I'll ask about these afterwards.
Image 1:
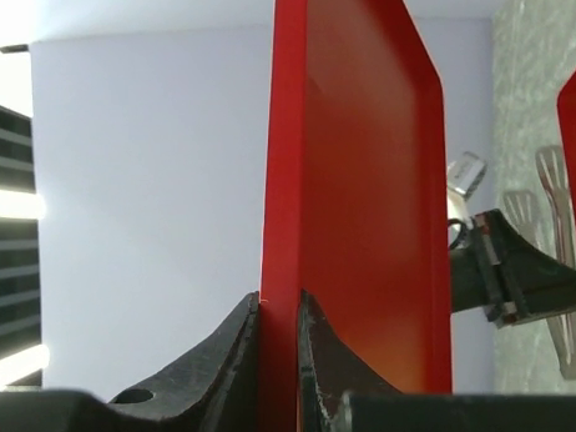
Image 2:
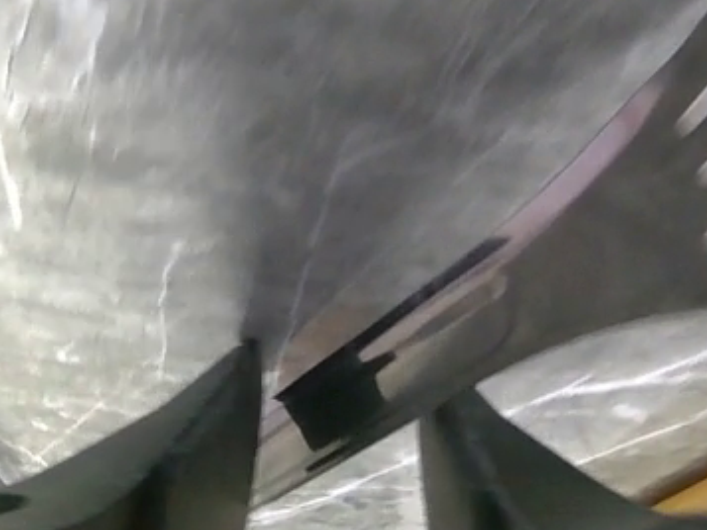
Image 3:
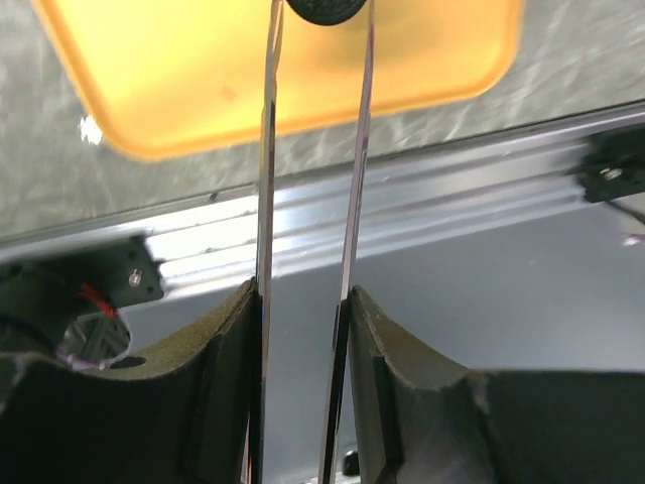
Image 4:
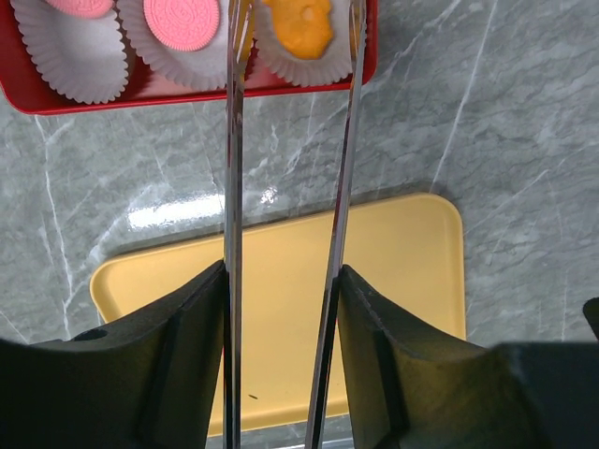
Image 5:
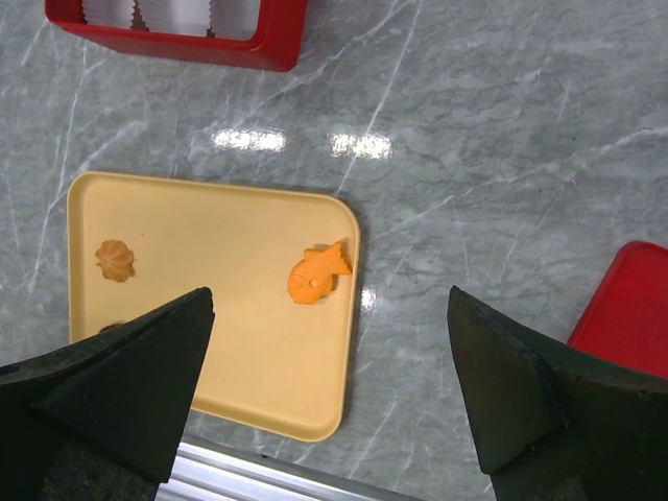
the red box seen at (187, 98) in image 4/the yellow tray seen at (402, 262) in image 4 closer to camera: The red box.
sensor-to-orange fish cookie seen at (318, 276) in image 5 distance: 0.338 m.
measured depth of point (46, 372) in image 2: 0.160 m.
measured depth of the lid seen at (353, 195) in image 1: 0.199 m.
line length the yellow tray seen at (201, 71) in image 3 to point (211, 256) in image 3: 0.160 m.
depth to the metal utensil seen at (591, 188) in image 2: 0.112 m.
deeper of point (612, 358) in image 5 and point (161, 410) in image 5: Point (612, 358) in image 5.
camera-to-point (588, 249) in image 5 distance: 0.294 m.
